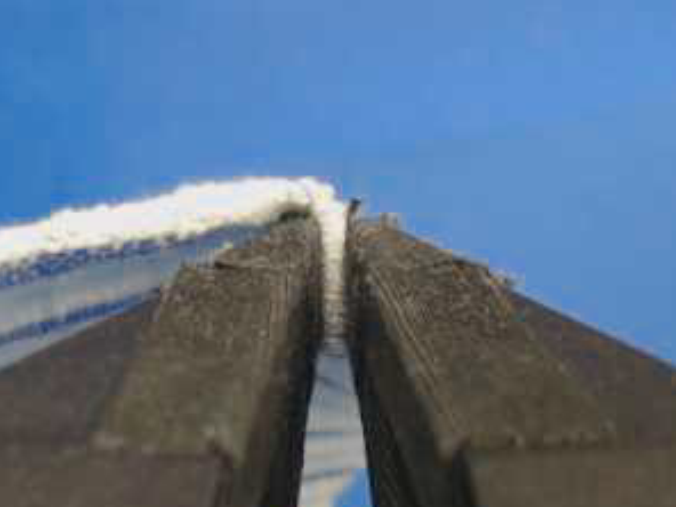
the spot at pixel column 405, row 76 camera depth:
14.0 inches
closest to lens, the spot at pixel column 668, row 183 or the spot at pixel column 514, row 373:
the spot at pixel column 514, row 373
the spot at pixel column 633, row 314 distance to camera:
13.0 inches
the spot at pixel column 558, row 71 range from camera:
14.1 inches
